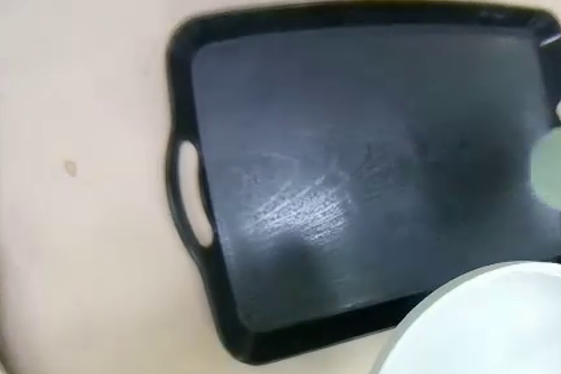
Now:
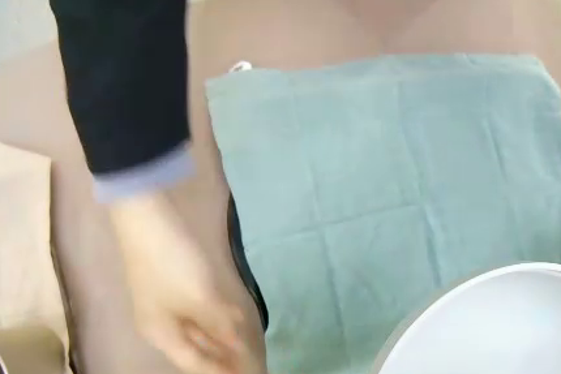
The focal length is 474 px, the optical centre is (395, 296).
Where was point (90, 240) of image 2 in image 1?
[10, 194]
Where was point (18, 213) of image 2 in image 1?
out of view
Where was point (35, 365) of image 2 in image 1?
out of view
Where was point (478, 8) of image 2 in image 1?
out of view
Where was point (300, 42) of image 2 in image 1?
out of view
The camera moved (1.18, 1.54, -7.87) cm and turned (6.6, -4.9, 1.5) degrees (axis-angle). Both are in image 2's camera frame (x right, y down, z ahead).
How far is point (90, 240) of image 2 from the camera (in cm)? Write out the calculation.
Same point in image 1: (10, 194)
Lens distortion: too large to triangulate
Estimated depth: about 40.5 cm
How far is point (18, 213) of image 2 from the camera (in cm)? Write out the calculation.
Same point in image 1: out of view, so can't triangulate
Estimated depth: about 36.1 cm
